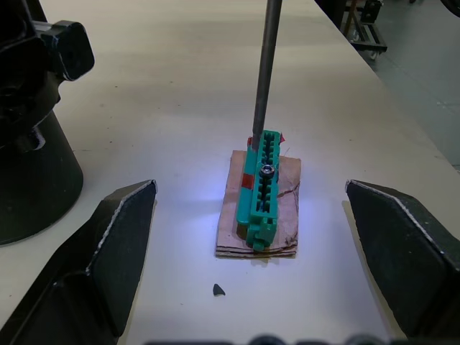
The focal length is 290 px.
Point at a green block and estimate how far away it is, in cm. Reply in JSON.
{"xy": [257, 203], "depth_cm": 9.0}
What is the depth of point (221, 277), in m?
0.089
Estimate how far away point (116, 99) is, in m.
0.163
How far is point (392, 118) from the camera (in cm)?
15.3
